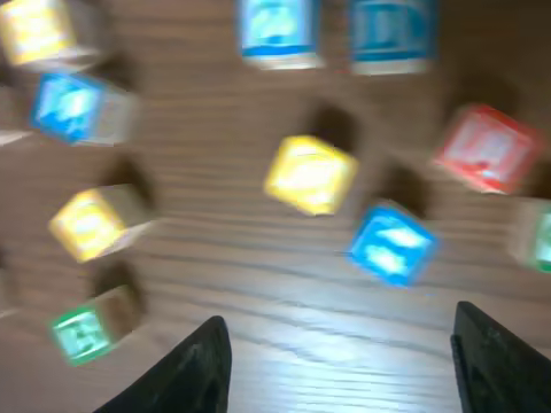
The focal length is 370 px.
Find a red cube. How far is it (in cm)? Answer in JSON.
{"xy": [486, 150], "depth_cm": 16.3}
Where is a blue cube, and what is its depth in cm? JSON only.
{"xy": [392, 243], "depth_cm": 17.5}
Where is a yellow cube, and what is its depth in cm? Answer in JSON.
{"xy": [309, 176], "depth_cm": 17.7}
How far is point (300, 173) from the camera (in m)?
0.177
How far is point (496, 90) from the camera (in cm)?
18.7
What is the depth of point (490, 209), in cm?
19.6
